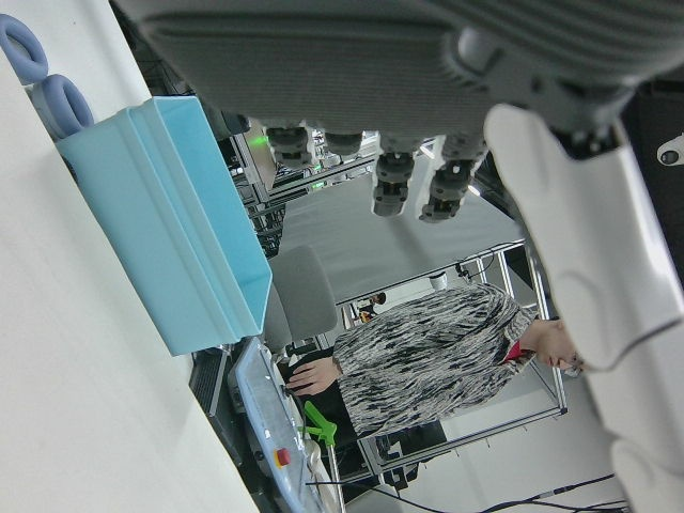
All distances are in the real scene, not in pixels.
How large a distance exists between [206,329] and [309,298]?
1628 mm

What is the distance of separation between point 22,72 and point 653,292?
2.370 feet

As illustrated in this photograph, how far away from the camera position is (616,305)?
0.08 metres

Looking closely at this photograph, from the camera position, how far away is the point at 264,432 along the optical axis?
849 millimetres

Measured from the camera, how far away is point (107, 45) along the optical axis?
998 millimetres

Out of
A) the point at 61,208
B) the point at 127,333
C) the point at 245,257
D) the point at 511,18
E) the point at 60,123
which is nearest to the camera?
the point at 511,18

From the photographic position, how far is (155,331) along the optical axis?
0.63 m

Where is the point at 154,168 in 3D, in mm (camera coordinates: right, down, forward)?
(-219, -100, 572)

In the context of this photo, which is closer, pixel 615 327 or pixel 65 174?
pixel 615 327

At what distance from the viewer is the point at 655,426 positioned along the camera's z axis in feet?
0.28

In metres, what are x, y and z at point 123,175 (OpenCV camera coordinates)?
(-0.256, -0.091, 0.574)

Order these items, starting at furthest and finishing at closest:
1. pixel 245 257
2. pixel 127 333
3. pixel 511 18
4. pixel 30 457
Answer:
pixel 245 257
pixel 127 333
pixel 30 457
pixel 511 18

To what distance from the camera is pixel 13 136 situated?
48.1 centimetres

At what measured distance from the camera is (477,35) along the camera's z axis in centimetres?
6.9

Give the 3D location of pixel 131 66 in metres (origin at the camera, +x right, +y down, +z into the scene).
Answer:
(-0.470, -0.417, 1.096)

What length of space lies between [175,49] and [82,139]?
55.8cm

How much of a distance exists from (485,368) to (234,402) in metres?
1.16

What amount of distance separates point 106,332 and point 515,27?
550mm

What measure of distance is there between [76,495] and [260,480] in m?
0.49

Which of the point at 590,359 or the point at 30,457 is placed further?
the point at 30,457

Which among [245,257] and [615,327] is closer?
[615,327]

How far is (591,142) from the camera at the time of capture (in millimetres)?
73

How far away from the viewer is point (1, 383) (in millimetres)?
369
